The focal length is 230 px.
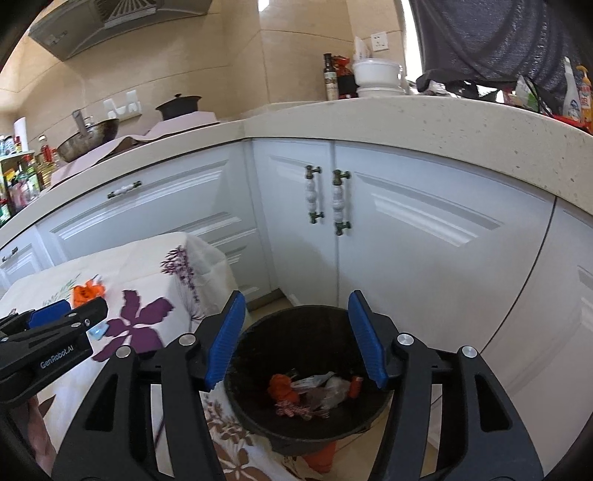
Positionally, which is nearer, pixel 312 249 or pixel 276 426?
pixel 276 426

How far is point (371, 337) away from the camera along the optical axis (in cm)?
8.2

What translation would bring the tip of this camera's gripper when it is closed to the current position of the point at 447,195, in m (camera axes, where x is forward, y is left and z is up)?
(0.090, -0.172, 0.086)

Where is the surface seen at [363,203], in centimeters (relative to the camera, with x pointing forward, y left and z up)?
(35.7, -10.7, 5.7)

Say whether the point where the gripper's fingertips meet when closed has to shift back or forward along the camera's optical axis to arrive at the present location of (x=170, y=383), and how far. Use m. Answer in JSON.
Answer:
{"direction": "back", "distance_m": 0.078}

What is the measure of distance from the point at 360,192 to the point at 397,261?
125 mm

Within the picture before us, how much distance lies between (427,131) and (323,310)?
0.356m

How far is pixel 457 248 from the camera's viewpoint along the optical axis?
228mm

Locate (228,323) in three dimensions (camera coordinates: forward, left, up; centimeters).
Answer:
(9.2, 3.0, -3.7)

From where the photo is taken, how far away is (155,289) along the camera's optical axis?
0.239 meters

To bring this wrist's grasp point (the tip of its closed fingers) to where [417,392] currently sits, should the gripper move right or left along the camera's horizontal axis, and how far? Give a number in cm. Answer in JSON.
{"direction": "right", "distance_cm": 3.5}

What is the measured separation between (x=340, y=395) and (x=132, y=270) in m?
0.429

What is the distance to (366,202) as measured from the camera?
35.1cm

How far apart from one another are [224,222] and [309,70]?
2.198ft

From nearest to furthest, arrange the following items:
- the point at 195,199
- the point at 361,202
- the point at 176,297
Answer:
the point at 176,297 → the point at 361,202 → the point at 195,199

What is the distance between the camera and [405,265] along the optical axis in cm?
31.6

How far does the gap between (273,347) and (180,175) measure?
0.541 m

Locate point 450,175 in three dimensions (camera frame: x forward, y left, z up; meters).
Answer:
(0.204, -0.169, 0.070)

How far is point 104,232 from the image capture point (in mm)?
522

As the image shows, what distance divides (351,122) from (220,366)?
30.4cm

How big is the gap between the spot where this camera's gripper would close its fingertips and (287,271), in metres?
0.674

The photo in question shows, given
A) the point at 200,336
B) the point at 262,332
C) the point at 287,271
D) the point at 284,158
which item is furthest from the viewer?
the point at 287,271

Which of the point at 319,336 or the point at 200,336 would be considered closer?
the point at 200,336

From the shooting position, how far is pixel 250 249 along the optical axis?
2.756 feet

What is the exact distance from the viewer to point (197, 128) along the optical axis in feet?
1.846

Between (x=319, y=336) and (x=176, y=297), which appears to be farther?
(x=319, y=336)

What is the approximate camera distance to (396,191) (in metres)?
0.291
